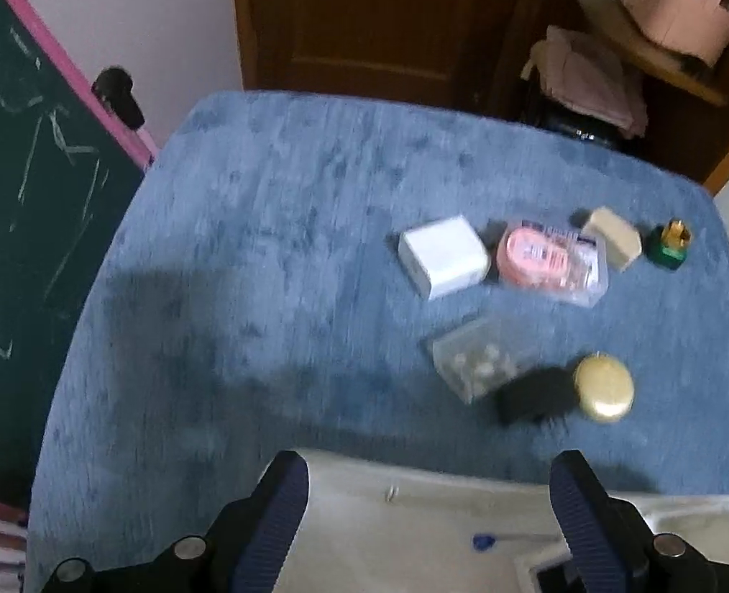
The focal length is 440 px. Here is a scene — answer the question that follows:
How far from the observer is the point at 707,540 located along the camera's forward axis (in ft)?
0.686

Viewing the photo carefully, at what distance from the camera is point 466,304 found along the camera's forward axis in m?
0.342

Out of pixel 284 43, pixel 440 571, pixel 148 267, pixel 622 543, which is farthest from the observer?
pixel 284 43

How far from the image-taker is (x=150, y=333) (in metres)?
0.325

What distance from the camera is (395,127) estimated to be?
0.447m

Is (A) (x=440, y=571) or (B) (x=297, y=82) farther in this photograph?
(B) (x=297, y=82)

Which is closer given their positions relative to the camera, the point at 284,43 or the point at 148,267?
the point at 148,267

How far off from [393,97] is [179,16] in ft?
2.491

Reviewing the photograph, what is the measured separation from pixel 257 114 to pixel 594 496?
48.1 cm

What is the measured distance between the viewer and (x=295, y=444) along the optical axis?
285mm

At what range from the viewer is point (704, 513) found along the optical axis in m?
0.213

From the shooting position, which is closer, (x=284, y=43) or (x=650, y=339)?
(x=650, y=339)

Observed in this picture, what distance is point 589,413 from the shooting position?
0.288 metres

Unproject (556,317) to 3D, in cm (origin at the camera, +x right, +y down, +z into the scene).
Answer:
(15.6, 1.5, 33.8)

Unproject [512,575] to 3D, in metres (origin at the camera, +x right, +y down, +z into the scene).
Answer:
(0.094, 0.183, 0.238)

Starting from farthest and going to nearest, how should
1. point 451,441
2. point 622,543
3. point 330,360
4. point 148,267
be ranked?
point 148,267
point 330,360
point 451,441
point 622,543

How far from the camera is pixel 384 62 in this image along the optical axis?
4.204 feet

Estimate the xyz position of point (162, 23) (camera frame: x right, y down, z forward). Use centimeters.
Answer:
(-50.9, -66.9, 84.8)

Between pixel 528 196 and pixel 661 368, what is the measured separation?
20.5cm

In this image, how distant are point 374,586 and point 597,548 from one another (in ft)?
0.709

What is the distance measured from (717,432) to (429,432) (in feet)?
0.866

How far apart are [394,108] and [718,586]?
49.4 centimetres

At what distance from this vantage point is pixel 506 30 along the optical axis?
1.083m
